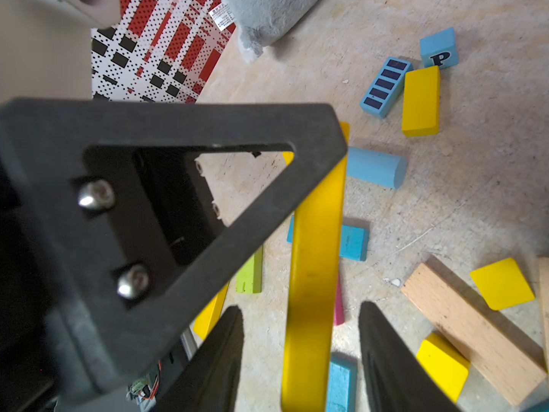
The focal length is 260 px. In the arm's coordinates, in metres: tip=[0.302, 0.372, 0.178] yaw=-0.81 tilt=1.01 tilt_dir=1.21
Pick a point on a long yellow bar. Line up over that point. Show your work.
Long yellow bar: pixel (304, 388)
Going straight down, the gripper lands at: (298, 326)
Gap right in the picture ≈ 0.006 m
Gap up in the picture ≈ -0.015 m
Picture right, in the arm's axes = (cos(yaw), sin(yaw)) = (cos(-0.81), sin(-0.81)) = (0.689, -0.724)
Picture up, in the arm's axes = (-sin(yaw), cos(yaw)) = (0.724, 0.689)
Move = gap right · picture right + gap up · picture up = 0.006 · (0.689, -0.724) + (-0.015) · (0.724, 0.689) = (-0.007, -0.015) m
Target = tip + move = (0.302, 0.372) + (-0.007, -0.015) = (0.295, 0.357) m
Distance to move = √((-0.007)² + (-0.015)²) = 0.017 m
Lined up to begin with (within 0.02 m)? 0.017 < 0.02, so yes
